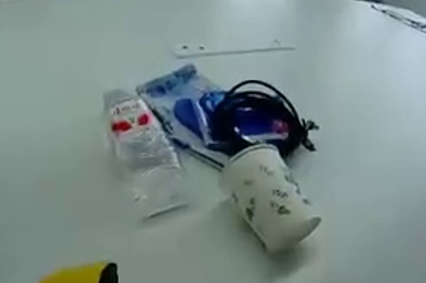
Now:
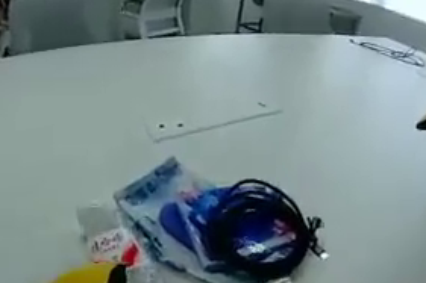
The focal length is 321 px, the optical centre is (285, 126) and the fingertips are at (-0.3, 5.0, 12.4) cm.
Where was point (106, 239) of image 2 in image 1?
[127, 107]
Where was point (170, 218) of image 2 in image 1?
[183, 110]
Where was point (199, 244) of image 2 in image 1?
[205, 127]
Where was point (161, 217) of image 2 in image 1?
[175, 108]
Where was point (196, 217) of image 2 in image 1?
[205, 103]
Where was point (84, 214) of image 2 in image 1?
[109, 94]
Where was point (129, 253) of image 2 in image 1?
[144, 117]
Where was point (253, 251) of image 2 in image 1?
[251, 138]
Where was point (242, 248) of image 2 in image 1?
[241, 134]
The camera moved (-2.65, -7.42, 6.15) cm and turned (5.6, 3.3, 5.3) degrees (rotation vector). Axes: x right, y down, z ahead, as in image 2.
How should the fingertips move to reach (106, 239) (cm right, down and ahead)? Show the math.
Same point in image 1: (127, 107)
Lens distortion: too large to triangulate
Estimated depth ~ 23.7 cm
Right of the camera ~ -15.6 cm
Down from the camera ~ 10.0 cm
Offset = (right, down, depth) - fingertips = (-15.6, 10.0, 23.7) - (-0.3, 5.0, 12.4) = (-15.3, 5.0, 11.3) cm
If I closed now, would that point be between the fingertips? no
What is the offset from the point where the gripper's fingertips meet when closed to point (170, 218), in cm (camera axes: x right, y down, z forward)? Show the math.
Same point in image 1: (183, 110)
Lens distortion: too large to triangulate
Estimated depth ~ 33.8 cm
Right of the camera ~ -13.0 cm
Down from the camera ~ 10.6 cm
Offset = (right, down, depth) - fingertips = (-13.0, 10.6, 33.8) - (-0.3, 5.0, 12.4) = (-12.7, 5.6, 21.4) cm
If I closed now, would that point be between the fingertips? no
